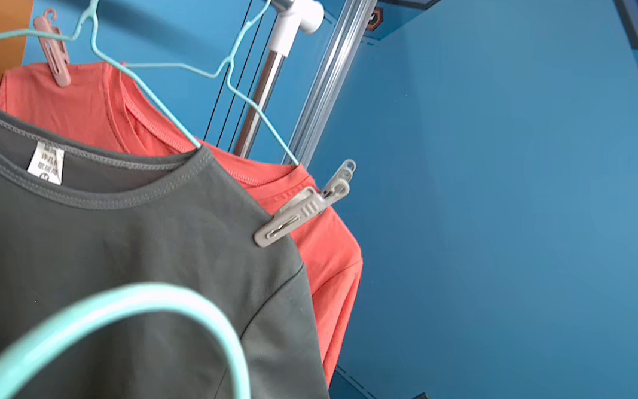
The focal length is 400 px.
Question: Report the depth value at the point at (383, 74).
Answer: It's about 33.5 in away.

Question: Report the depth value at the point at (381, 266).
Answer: It's about 32.7 in away.

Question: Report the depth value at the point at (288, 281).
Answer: It's about 11.9 in away.

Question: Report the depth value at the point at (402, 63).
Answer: It's about 32.8 in away.

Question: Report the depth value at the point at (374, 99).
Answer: It's about 33.8 in away.

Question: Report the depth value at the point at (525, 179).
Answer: It's about 28.5 in away.

